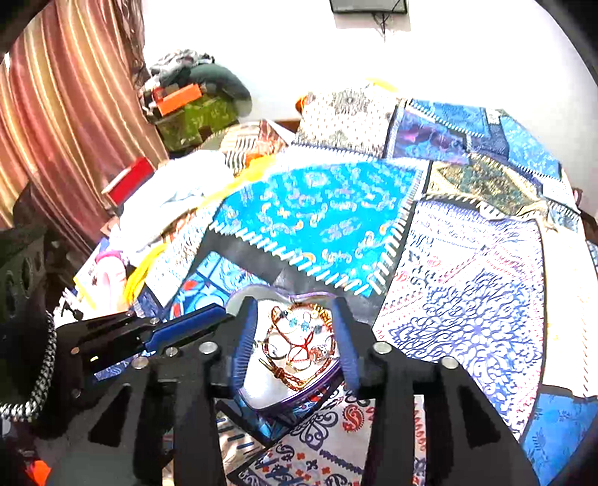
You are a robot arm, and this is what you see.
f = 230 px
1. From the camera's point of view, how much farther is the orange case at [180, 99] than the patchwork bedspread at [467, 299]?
Approx. 925 mm
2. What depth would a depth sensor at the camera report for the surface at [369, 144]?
Approx. 433 mm
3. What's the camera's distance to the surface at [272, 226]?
Approx. 250 mm
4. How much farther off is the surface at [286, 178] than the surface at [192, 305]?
Approx. 79 mm
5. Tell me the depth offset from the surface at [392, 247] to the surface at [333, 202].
Approx. 52 mm
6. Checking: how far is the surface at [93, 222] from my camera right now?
Approx. 1158 mm
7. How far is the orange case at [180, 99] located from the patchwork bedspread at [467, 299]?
Approx. 1545 mm
